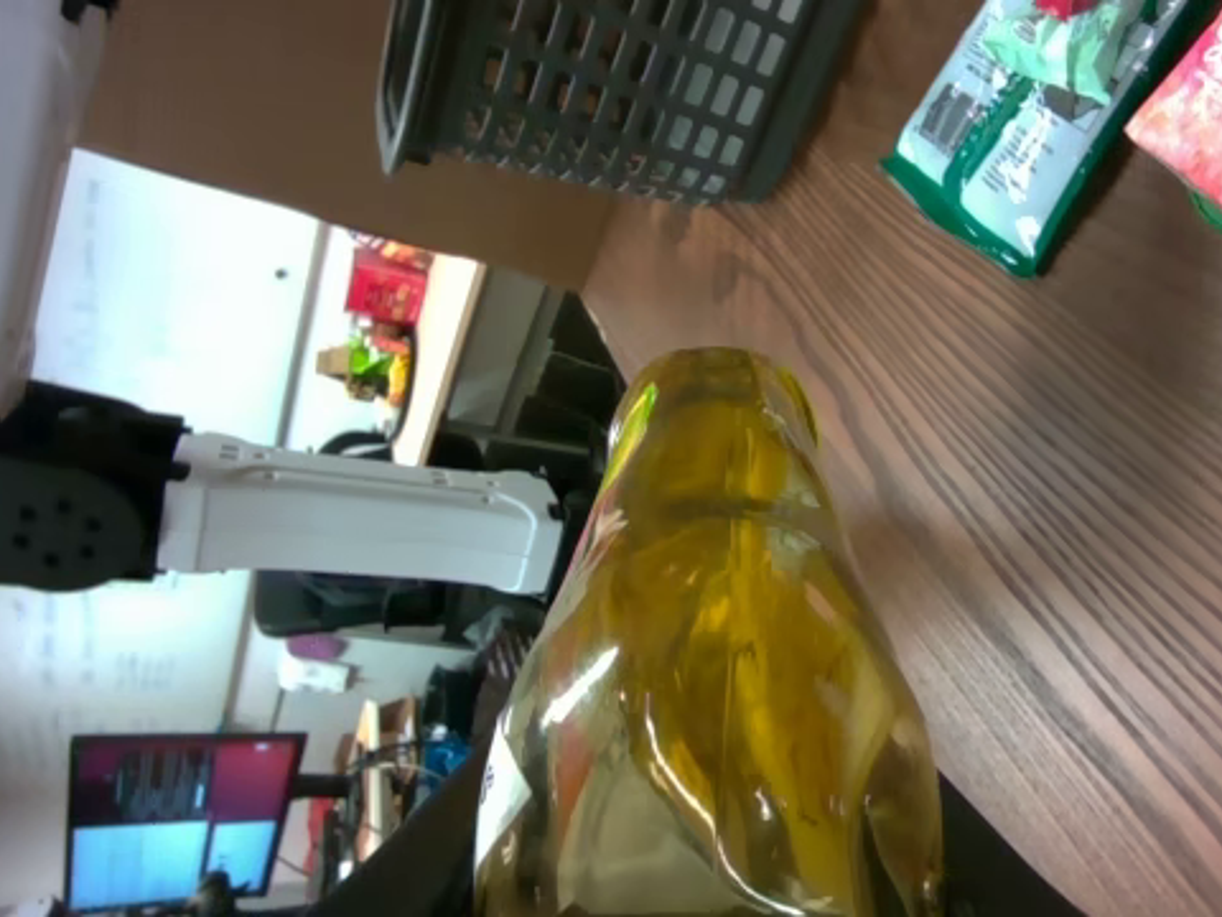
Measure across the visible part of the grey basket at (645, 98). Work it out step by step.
Physical size: about 35.0 cm
Edges: (378, 101), (815, 101)
Size in the image = 815 - 378 = 437 px
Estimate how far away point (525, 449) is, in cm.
268.8
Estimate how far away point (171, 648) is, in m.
2.912
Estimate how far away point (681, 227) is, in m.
0.783
